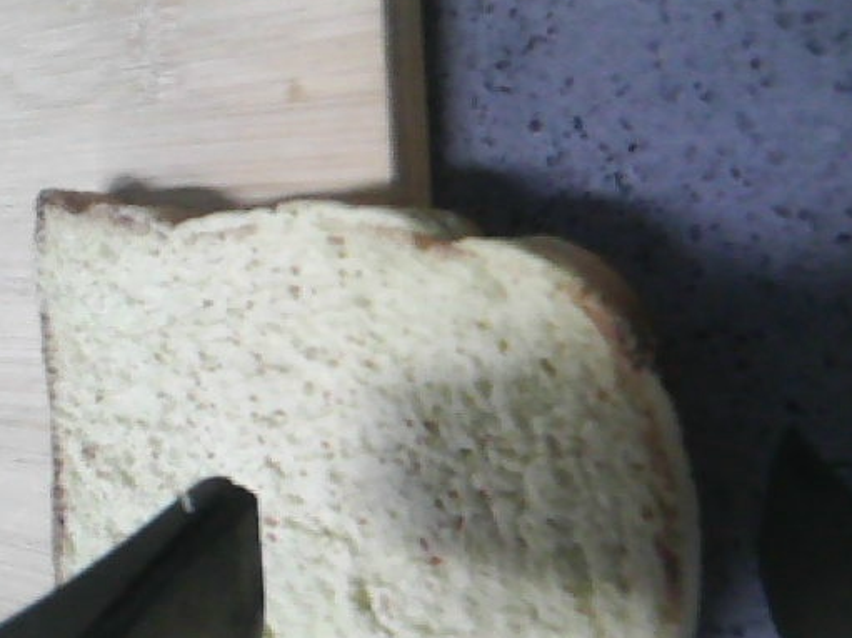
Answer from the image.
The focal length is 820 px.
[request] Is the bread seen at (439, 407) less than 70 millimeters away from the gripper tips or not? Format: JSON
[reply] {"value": true}
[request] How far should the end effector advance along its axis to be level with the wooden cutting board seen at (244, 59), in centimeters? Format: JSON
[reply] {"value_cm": 9}
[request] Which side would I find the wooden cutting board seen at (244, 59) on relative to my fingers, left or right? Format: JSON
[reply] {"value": "left"}
